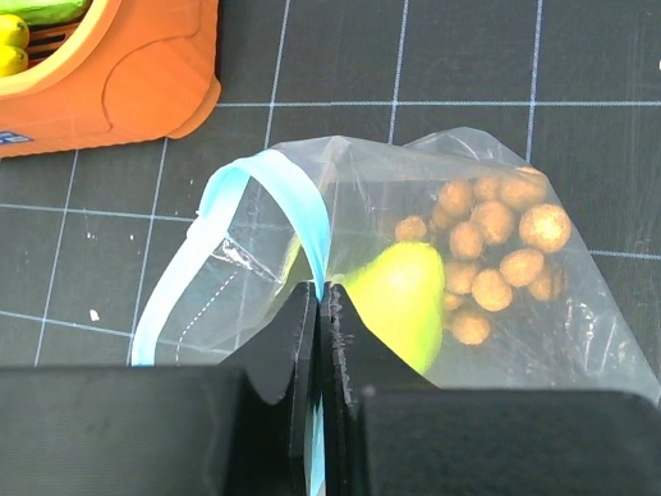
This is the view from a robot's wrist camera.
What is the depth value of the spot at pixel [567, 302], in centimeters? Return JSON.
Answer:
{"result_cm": 33.4}
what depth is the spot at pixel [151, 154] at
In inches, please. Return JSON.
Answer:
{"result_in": 18.3}
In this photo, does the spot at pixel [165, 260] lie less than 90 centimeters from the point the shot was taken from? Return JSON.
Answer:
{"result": true}
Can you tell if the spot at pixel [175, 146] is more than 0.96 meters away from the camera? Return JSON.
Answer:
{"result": false}
